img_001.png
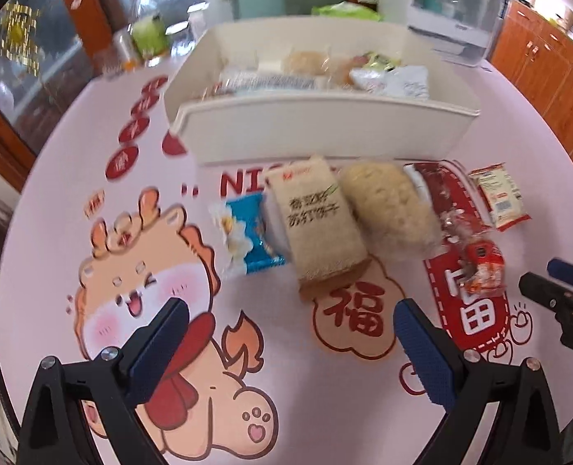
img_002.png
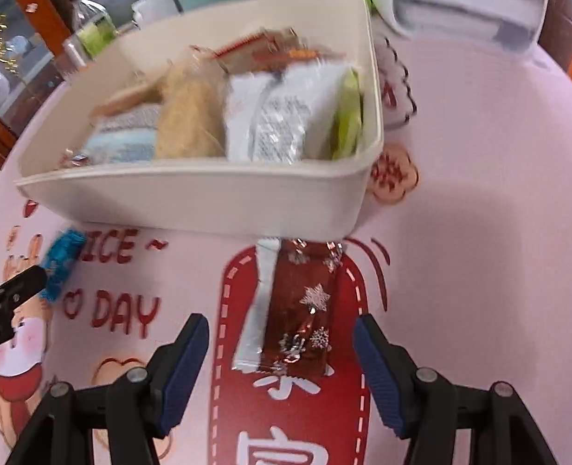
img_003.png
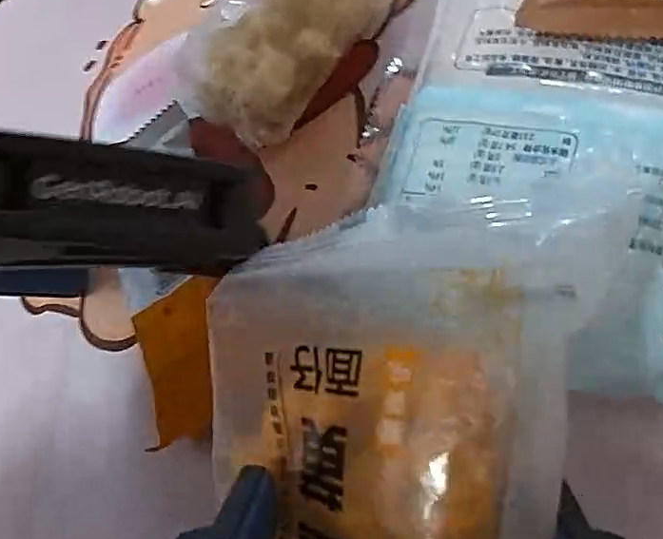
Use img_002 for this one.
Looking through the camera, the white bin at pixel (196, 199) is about 14.8 centimeters away.
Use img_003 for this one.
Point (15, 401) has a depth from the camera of 24.1 centimeters.
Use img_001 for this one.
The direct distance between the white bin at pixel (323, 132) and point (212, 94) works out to 13.2 centimeters.
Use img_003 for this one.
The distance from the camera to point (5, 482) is 23.1 centimeters.
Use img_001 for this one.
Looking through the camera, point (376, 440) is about 14.2 centimeters away.
